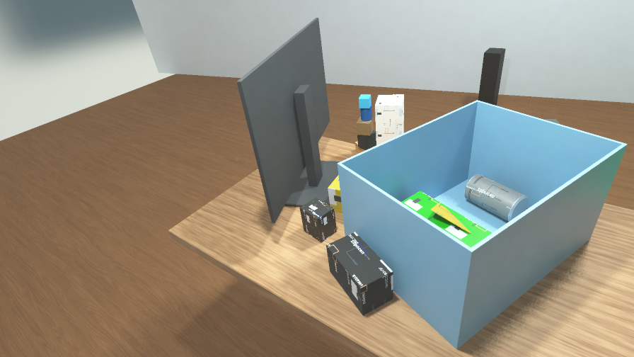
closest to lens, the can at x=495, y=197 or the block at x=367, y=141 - The can
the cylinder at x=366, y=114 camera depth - 1044 mm
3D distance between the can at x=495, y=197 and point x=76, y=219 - 2521 mm
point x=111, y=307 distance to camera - 1714 mm
